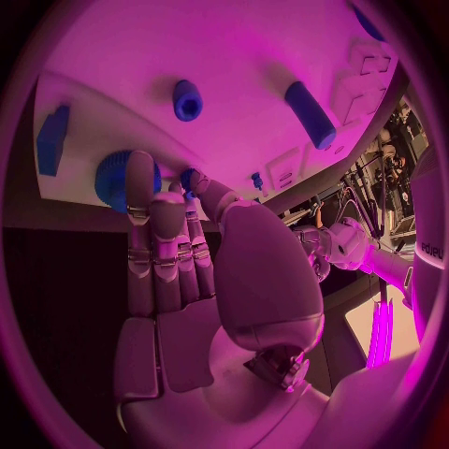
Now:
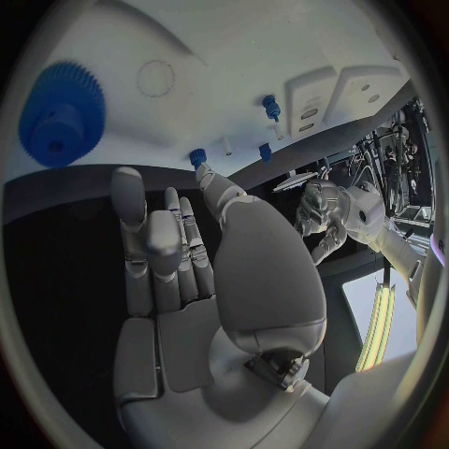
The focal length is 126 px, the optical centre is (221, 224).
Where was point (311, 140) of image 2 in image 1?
[294, 189]
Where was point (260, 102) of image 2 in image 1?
[249, 177]
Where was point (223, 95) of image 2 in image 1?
[225, 178]
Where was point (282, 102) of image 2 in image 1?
[264, 174]
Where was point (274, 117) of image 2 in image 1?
[259, 187]
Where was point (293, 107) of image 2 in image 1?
[272, 176]
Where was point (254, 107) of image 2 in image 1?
[245, 180]
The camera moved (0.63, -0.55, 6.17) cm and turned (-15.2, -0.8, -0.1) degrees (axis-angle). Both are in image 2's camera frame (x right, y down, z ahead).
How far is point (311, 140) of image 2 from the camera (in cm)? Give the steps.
In image 1: (294, 189)
Lens distortion: too large to triangulate
Depth ≈ 22.6 cm
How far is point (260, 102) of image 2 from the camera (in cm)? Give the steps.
In image 1: (249, 177)
Lens distortion: too large to triangulate
Depth ≈ 9.8 cm
